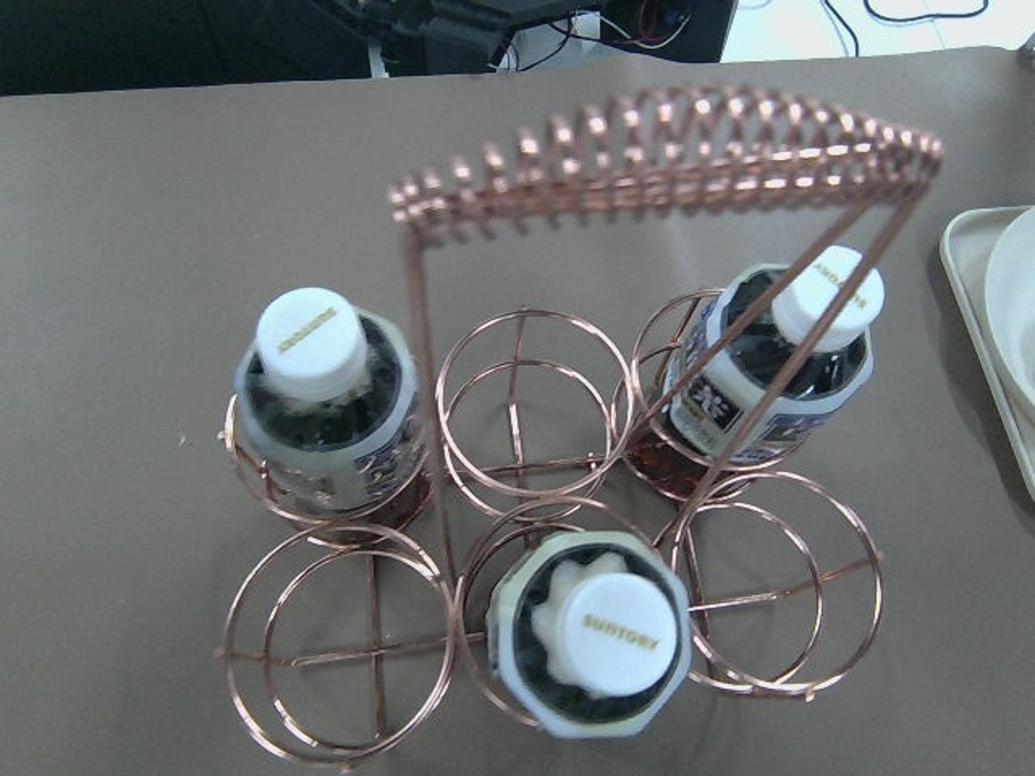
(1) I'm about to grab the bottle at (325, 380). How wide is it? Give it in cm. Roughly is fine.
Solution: about 6 cm
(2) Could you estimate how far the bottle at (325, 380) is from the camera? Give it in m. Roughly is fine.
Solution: about 0.23 m
